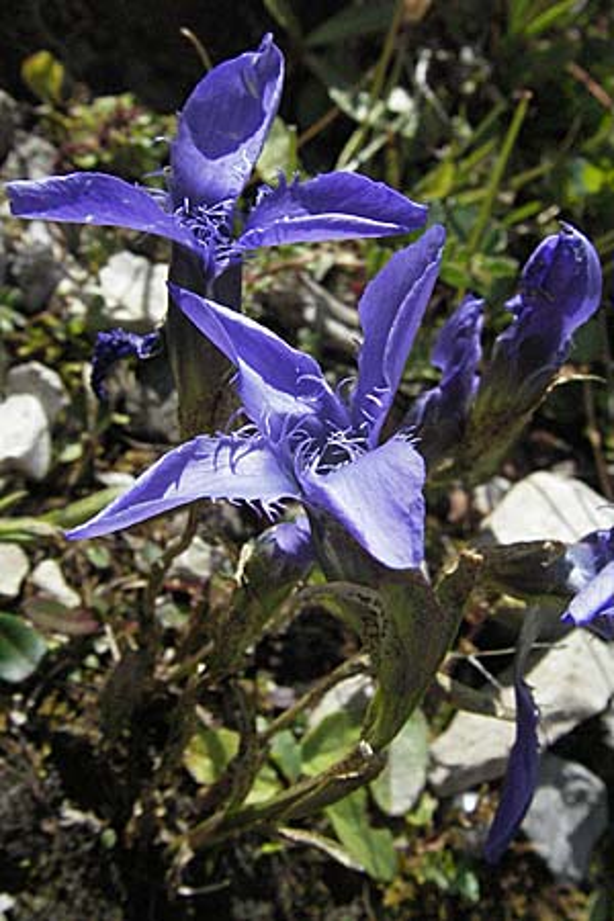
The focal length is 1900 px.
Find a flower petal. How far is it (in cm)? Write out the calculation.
Pixel: (197, 481)
Opposite edges: (66, 535), (275, 459)
Span in the image = sqrt((275 - 66)^2 + (535 - 459)^2) = 222 px
True span ≈ 2.1 cm
Distance = focal length * true span / span in the image = 1900 * 2.1 / 222 = 18.0 cm
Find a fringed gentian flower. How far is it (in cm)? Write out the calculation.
Pixel: (305, 424)
Opposite edges: (68, 535), (441, 252)
Span in the image = sqrt((441 - 68)^2 + (535 - 252)^2) = 468 px
True span ≈ 4.6 cm
Distance = focal length * true span / span in the image = 1900 * 4.6 / 468 = 18.7 cm
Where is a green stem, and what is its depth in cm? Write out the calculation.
Pixel: (498, 177)
Opposite edges: (469, 258), (527, 91)
Span in the image = sqrt((527 - 469)^2 + (258 - 91)^2) = 177 px
True span ≈ 2.8 cm
Distance = focal length * true span / span in the image = 1900 * 2.8 / 177 = 30.1 cm
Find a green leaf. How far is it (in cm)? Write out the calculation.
Pixel: (404, 768)
Opposite edges: (387, 813), (420, 711)
Span in the image = sqrt((420 - 387)^2 + (813 - 711)^2) = 107 px
True span ≈ 1.4 cm
Distance = focal length * true span / span in the image = 1900 * 1.4 / 107 = 24.9 cm
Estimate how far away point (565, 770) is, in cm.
26.8
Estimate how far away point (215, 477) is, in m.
0.181
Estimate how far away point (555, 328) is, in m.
0.228
